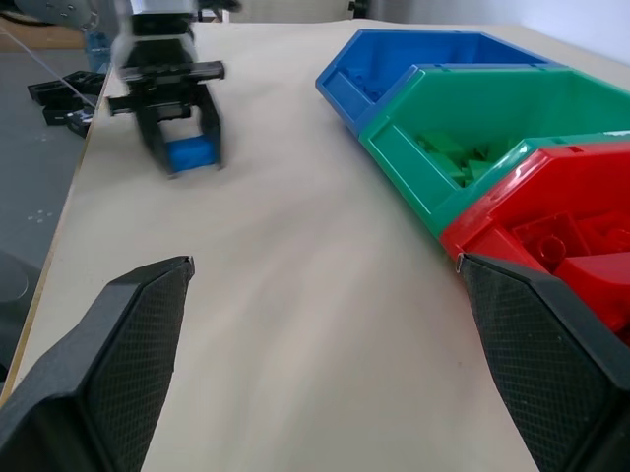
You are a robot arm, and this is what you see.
What's the distance from my viewpoint to the beige table at (x=294, y=324)? Give it in meters. Number only.
0.186
Say which is more distant from the camera: the surface at (x=60, y=254) or the surface at (x=147, y=30).
surface at (x=147, y=30)
From where the camera stands, is the surface at (x=328, y=97) or the blue block at (x=192, y=153) closer?
blue block at (x=192, y=153)
What's the distance from my viewpoint to the surface at (x=209, y=447)? Give it in meters. Number only.
0.140
At what distance from the camera does the surface at (x=153, y=85) appear? Give it in meters. Number only.
0.285
